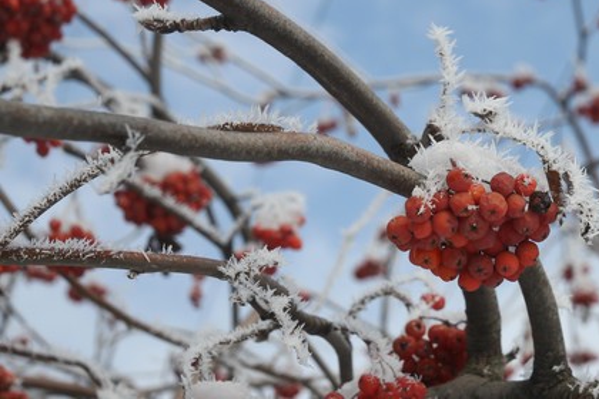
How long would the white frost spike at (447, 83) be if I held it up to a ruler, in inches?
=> 1.6
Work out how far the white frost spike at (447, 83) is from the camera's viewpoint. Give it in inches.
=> 17.8
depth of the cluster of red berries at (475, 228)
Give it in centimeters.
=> 42.7
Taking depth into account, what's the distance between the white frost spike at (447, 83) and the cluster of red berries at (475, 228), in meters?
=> 0.057
